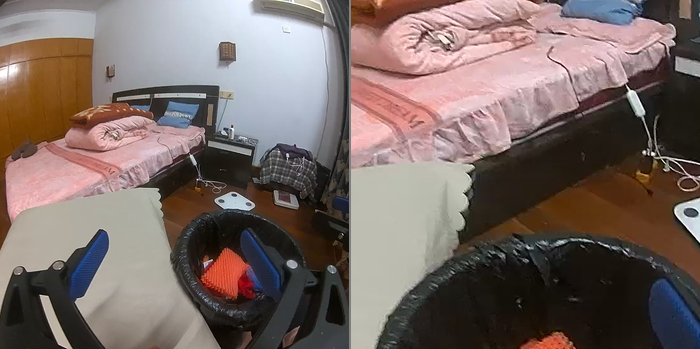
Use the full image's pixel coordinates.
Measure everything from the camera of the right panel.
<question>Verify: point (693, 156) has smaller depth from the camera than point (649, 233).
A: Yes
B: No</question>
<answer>B</answer>
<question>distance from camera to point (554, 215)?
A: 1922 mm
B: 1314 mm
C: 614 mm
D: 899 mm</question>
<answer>B</answer>
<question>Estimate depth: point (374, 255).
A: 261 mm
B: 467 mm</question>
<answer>B</answer>
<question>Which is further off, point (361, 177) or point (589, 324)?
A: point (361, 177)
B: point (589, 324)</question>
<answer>A</answer>
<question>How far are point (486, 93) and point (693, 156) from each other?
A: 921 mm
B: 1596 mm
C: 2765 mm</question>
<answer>A</answer>
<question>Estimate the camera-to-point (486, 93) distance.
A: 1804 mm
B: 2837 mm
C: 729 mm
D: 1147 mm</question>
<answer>D</answer>
